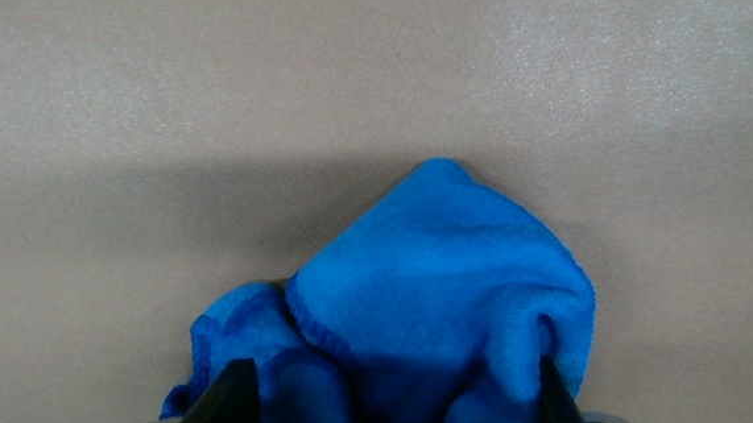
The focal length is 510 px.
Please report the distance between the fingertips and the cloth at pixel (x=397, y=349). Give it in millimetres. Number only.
31
